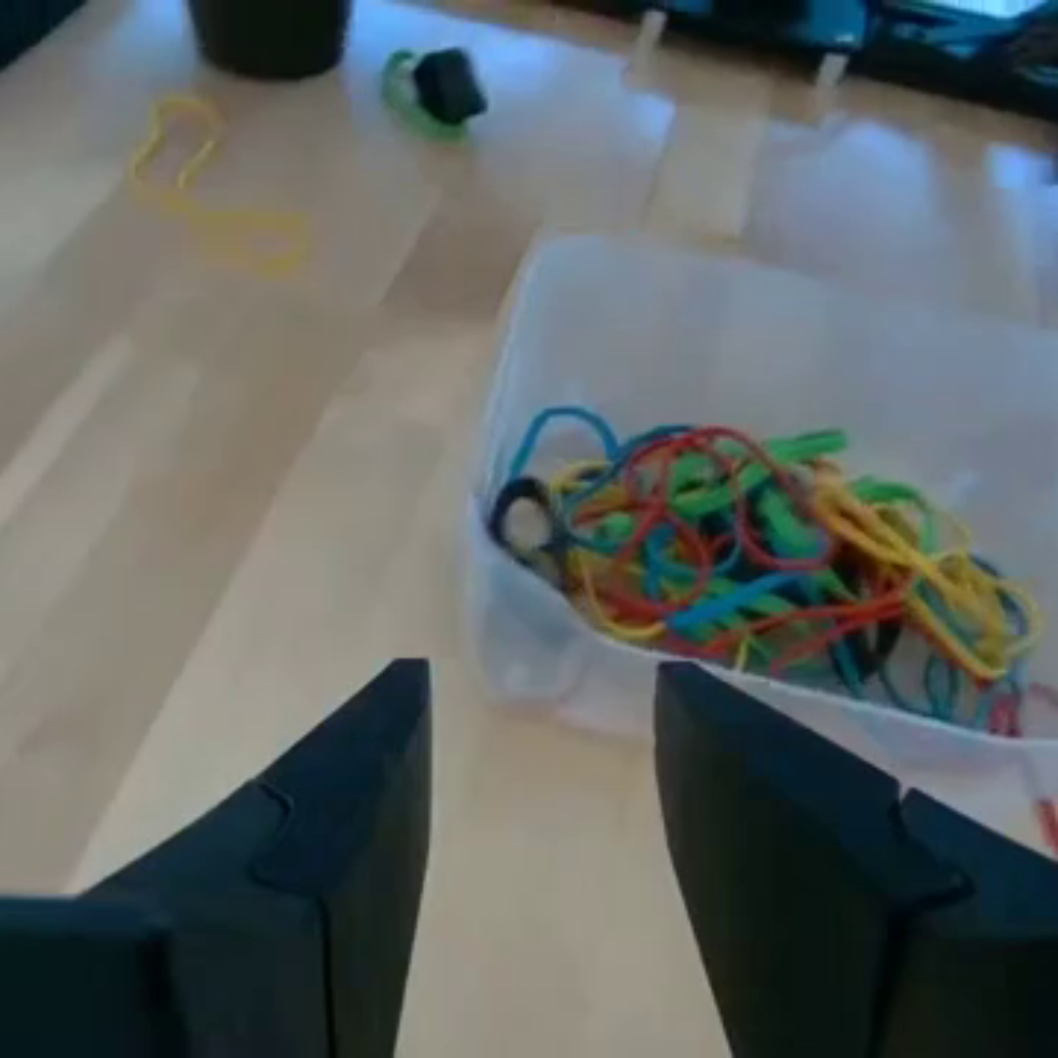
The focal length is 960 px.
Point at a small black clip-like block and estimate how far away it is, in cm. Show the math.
Location: (448, 86)
Edge pixels: (434, 54), (461, 123)
Size in the image = sqrt((461 - 434)^2 + (123 - 54)^2) = 74 px
True size: about 3.6 cm
Distance = focal length * true size / size in the image = 960 * 3.6 / 74 = 46.7 cm
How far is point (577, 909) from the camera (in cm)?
26.0
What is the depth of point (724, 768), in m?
0.083
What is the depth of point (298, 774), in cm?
7.6
